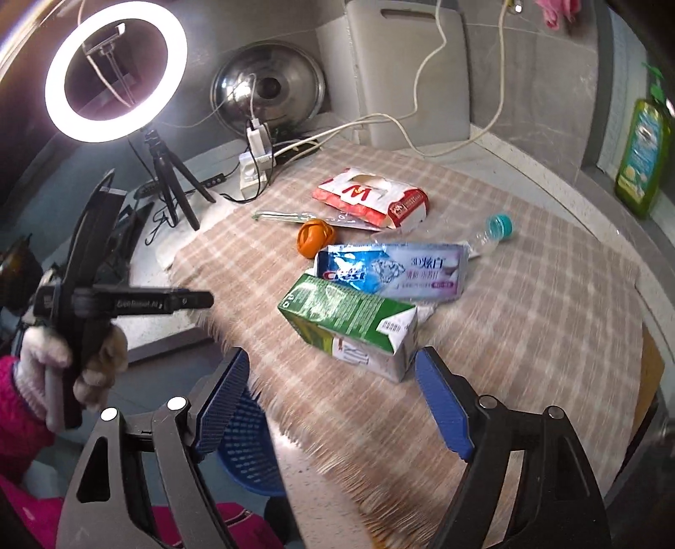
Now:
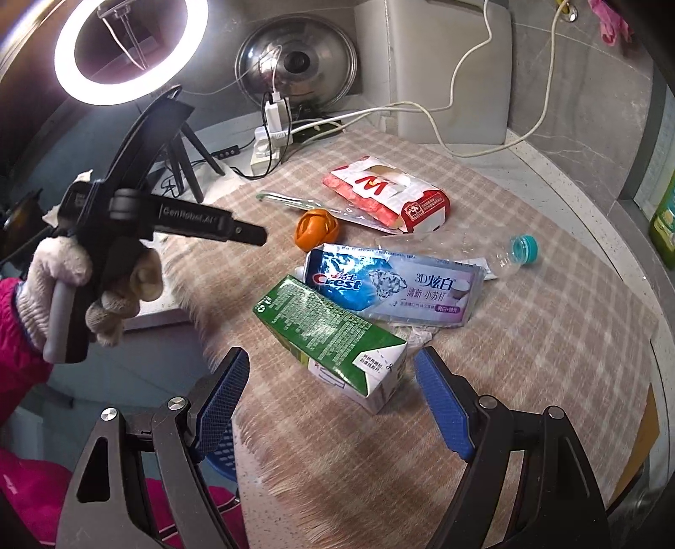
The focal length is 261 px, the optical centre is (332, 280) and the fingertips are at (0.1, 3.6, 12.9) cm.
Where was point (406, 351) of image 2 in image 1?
[416, 318]
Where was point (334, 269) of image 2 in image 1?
[340, 266]
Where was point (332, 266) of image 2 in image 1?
[338, 263]
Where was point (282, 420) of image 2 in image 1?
[318, 403]
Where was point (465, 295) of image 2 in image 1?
[455, 270]
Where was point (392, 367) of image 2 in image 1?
[409, 328]
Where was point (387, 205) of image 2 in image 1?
[374, 208]
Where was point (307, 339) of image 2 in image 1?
[333, 320]
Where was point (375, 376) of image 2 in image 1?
[397, 336]
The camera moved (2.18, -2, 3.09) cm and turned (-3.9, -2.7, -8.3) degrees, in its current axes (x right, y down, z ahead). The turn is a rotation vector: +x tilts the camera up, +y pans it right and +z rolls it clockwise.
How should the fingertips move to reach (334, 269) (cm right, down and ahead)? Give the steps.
In image 1: (340, 266)
Lens distortion: small
Without the rotation = (340, 266) rotated by (3.9, 2.7, 8.3) degrees = (356, 250)
Shift in x = 356 − 334 = 22 px
Pixels from centre = 356 − 332 = 24 px
Depth = (focal length × move right − pixels from centre × move ahead) ÷ shift = (261 × 2.18 − 24 × 3.09) ÷ 22 = (568.98 − 74.16) ÷ 22 = 494.82 ÷ 22 = 22.5 cm
Right of the camera = (x − centre x) × depth ÷ focal length = (334 − 332) × 22.5 ÷ 261 = 0.2 cm
Down from the camera = (y − centre y) × depth ÷ focal length = (269 − 280) × 22.5 ÷ 261 = -0.9 cm
From the fingertips = (right, down, depth) − fingertips = (0.2, -0.9, 22.5) − (0.1, 3.6, 12.9) = (0.1, -4.5, 9.6) cm
If I closed now, would that point be between the fingertips? no
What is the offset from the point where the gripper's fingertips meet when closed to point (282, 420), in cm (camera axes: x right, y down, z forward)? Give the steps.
In image 1: (318, 403)
Lens distortion: too large to triangulate
Estimated depth ≈ 17.1 cm
Right of the camera ≈ -3.7 cm
Down from the camera ≈ 10.3 cm
From the fingertips = (right, down, depth) − fingertips = (-3.7, 10.3, 17.1) − (0.1, 3.6, 12.9) = (-3.8, 6.7, 4.2) cm
If I closed now, would that point be between the fingertips? no
